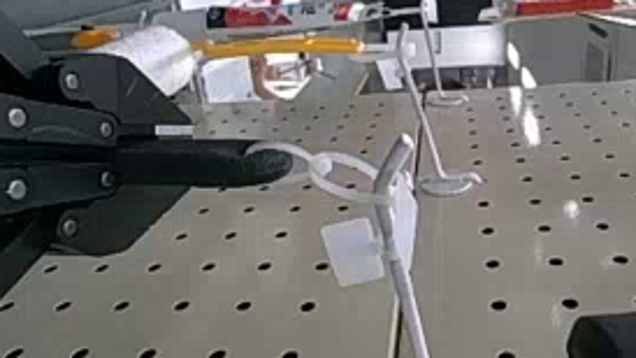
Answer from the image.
Q1. Is the small blank white tag near (353, 245)'s width bigger than 30 millimetres?
Options: No | Yes
A1. No

Q2. please estimate depth for the small blank white tag near (353, 245)
Options: 131 millimetres | 40 millimetres | 72 millimetres
A2. 131 millimetres

